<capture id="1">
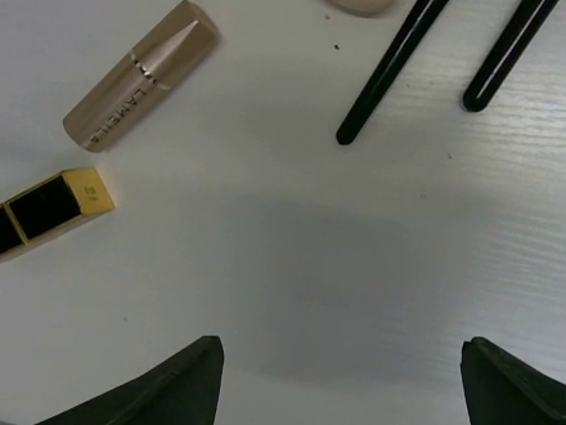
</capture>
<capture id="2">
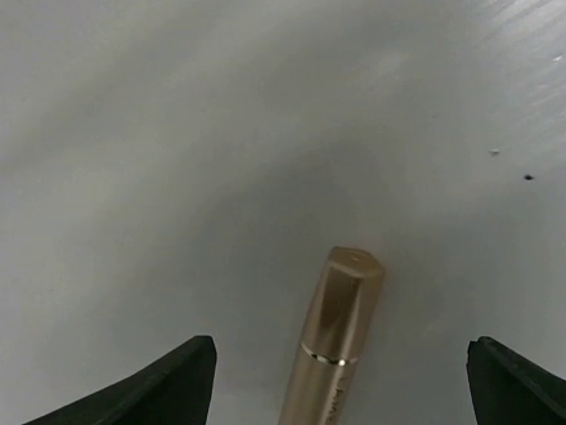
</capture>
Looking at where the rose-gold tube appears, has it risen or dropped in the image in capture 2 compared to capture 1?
dropped
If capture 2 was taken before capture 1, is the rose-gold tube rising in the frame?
yes
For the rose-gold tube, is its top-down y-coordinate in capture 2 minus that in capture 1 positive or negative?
positive
